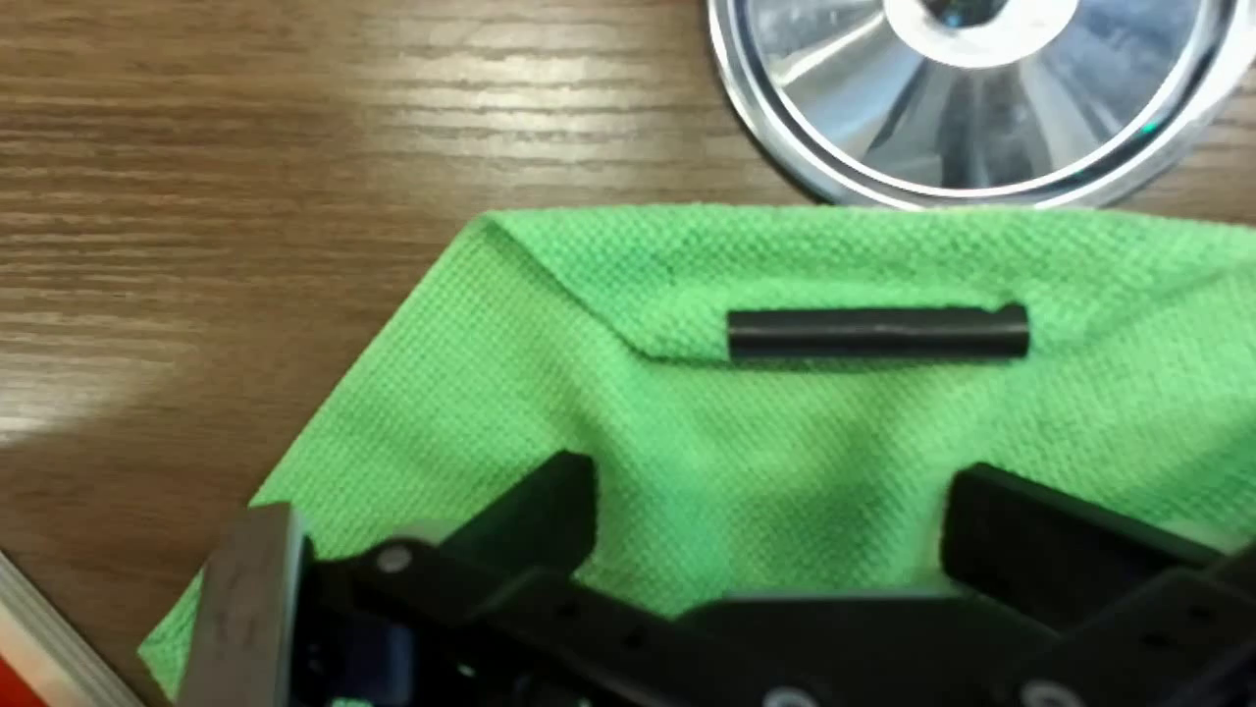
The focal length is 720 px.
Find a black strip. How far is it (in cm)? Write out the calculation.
Position in the image: (878, 334)
Edges: (727, 338), (1029, 331)
Apparent size = √((1029 - 727)² + (338 - 331)²) = 302 px
Physical size ≈ 5.8 cm
Distance from the camera = focal length × physical size / apparent size = 720 × 5.8 / 302 = 13.8 cm
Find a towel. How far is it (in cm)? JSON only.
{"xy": [667, 432], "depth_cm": 15.4}
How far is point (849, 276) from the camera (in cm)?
14.7
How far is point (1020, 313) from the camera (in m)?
0.141
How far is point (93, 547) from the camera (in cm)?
18.1
